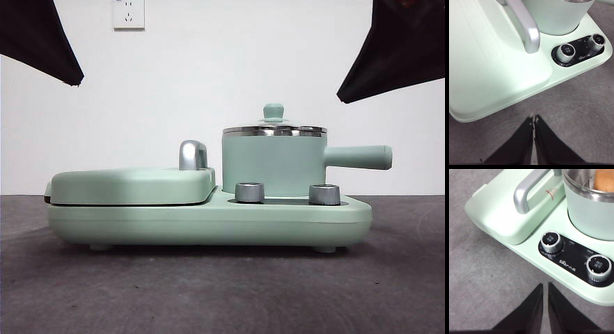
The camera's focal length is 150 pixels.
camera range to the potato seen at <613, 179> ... 21.0 centimeters.
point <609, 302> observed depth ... 19.7 centimeters.
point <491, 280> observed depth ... 33.4 centimeters.
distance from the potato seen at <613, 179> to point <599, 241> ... 9.1 centimeters.
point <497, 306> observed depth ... 29.8 centimeters.
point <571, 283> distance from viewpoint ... 22.2 centimeters.
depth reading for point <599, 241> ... 24.3 centimeters.
